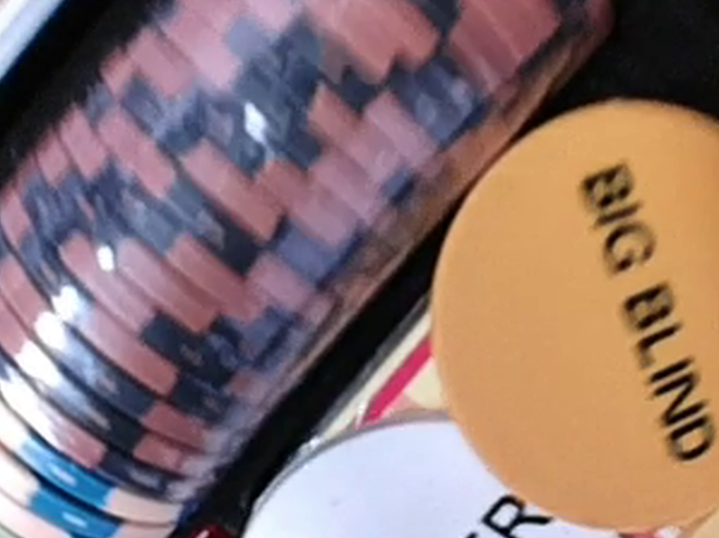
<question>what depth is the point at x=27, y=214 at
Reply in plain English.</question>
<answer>Its depth is about 2.9 inches.</answer>
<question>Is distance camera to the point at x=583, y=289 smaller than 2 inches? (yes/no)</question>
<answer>no</answer>
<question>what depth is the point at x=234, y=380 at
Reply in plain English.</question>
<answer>I'd say 3.0 inches.</answer>
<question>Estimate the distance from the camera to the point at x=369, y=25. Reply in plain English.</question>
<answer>Roughly 2.7 inches.</answer>
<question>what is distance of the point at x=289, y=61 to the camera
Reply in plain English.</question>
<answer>The point at x=289, y=61 sits about 2.7 inches away.</answer>
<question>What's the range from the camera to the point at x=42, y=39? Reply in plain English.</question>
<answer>3.2 inches.</answer>
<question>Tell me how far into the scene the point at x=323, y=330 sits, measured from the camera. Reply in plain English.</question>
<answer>Maybe 3.2 inches.</answer>
